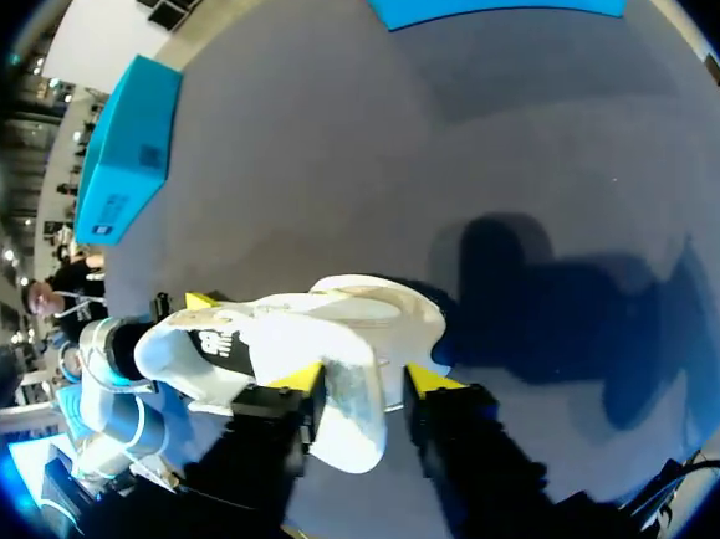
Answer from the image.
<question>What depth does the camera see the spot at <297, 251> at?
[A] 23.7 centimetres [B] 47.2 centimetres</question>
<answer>[A] 23.7 centimetres</answer>
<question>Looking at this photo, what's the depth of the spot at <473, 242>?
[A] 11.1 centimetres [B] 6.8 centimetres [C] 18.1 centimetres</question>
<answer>[C] 18.1 centimetres</answer>
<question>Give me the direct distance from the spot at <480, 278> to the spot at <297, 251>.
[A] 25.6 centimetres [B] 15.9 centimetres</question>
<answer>[B] 15.9 centimetres</answer>
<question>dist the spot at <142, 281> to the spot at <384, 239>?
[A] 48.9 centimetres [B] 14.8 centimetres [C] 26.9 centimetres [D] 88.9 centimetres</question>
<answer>[A] 48.9 centimetres</answer>
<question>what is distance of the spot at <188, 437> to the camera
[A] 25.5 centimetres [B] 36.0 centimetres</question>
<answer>[B] 36.0 centimetres</answer>
